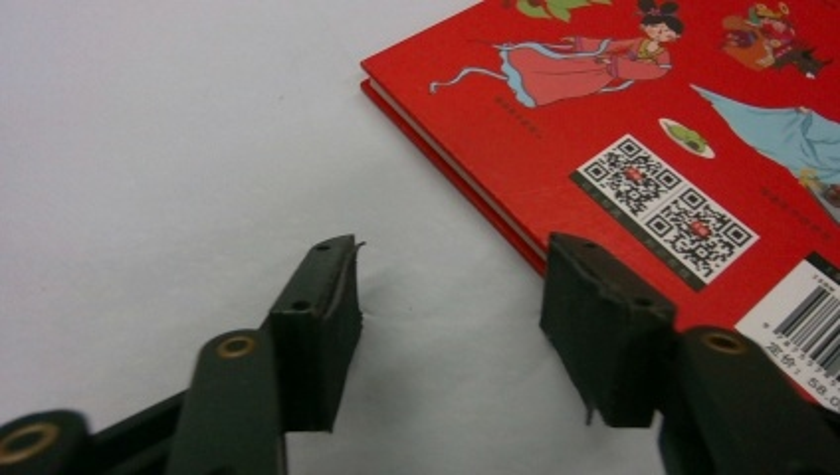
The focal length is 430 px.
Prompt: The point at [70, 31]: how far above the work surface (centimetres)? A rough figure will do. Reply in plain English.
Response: It's 0 centimeters up.

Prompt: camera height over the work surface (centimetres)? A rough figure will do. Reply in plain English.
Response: It's 11 centimeters up.

